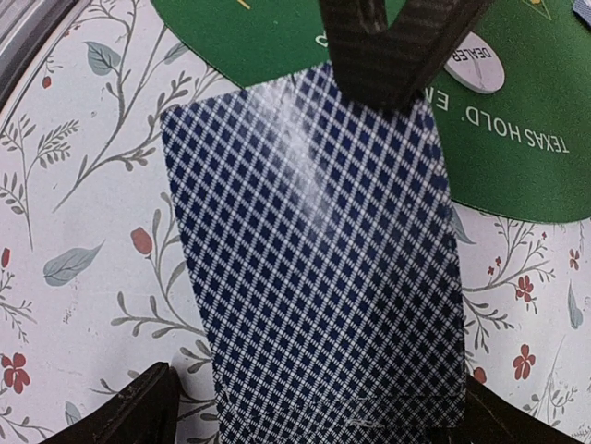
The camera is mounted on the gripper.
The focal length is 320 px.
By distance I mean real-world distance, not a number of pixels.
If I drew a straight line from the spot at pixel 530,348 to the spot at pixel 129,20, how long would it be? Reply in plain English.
I get 25.9 cm.
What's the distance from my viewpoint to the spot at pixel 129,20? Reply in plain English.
Somewhere near 12.6 cm.
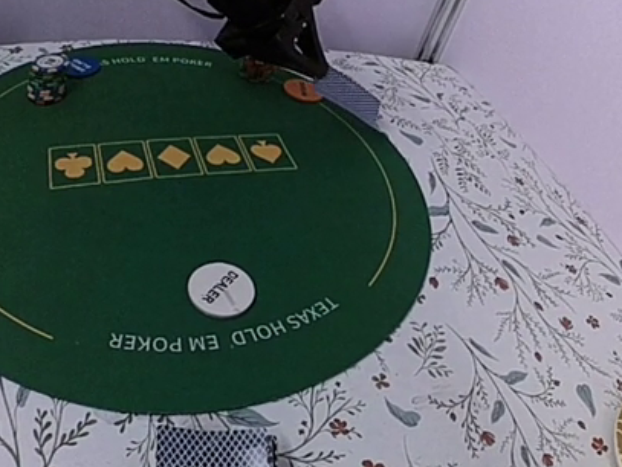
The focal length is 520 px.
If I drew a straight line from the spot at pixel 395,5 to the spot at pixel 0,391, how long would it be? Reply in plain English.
I get 75.1 cm.
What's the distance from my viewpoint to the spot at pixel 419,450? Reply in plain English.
Somewhere near 31.1 cm.
